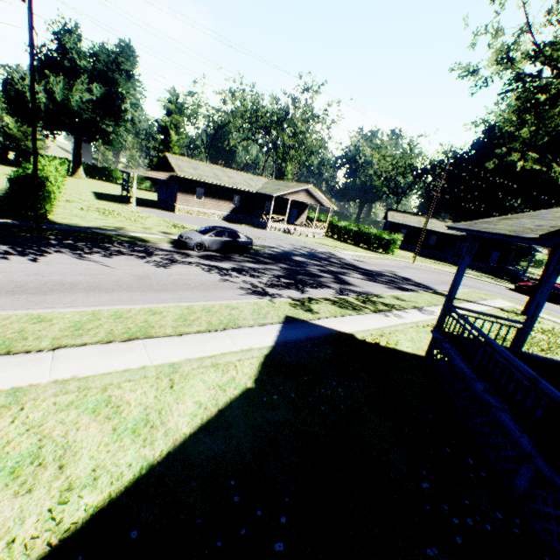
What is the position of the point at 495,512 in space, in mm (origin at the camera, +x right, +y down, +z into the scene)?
(3608, 3886, 4684)

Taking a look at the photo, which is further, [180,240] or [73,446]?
[180,240]

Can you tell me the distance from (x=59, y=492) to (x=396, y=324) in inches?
460

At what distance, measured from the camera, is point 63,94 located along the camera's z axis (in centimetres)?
4316

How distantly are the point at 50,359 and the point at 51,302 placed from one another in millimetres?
3238

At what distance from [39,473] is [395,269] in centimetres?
2809

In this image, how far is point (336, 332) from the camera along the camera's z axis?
10.0m

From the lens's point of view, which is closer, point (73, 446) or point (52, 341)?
point (73, 446)

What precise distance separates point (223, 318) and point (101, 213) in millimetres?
20600

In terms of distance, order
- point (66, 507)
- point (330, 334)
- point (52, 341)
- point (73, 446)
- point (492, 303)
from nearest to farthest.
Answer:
point (66, 507)
point (73, 446)
point (52, 341)
point (330, 334)
point (492, 303)

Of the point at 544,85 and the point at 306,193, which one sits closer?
the point at 544,85

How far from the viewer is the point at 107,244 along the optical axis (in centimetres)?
1520

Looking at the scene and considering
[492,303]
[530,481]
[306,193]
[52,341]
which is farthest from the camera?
[306,193]

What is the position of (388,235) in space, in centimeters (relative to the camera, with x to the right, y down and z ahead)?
(1453, -594, 3766)

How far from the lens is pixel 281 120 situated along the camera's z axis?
5900 cm

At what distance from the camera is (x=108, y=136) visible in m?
51.0

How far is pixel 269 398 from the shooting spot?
20.3ft

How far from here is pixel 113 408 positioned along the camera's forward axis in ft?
16.8

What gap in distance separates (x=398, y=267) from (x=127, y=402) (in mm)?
28401

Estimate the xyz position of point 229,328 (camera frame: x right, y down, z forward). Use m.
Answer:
(-1.56, 1.51, 8.70)

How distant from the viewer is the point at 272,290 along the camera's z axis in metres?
13.5

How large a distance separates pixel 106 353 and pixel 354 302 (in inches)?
426

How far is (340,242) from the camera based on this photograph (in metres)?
40.4
